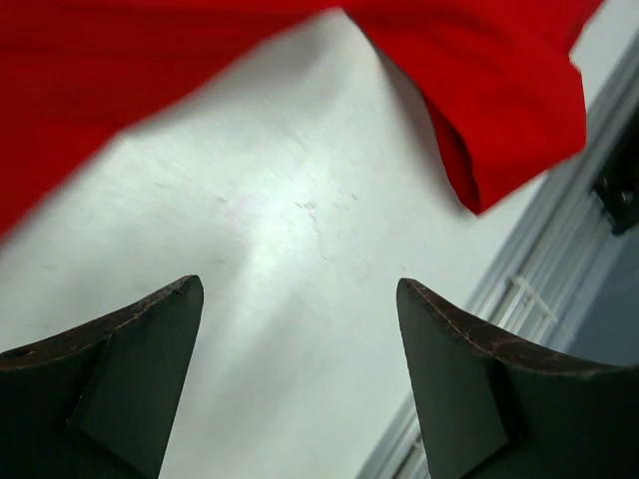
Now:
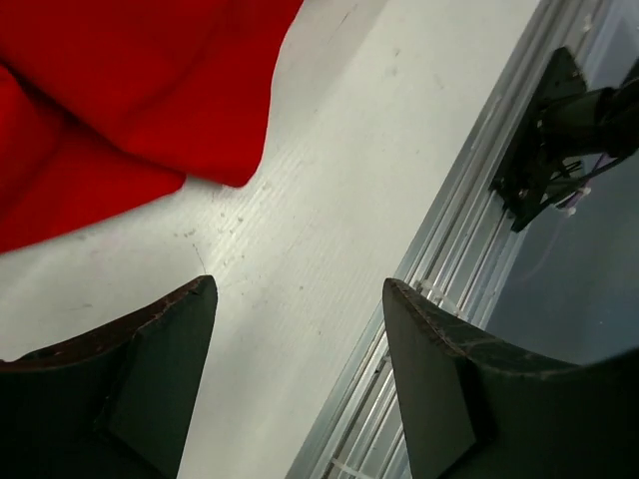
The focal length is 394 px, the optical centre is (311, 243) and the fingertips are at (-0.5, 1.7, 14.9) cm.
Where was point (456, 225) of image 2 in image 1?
[553, 223]
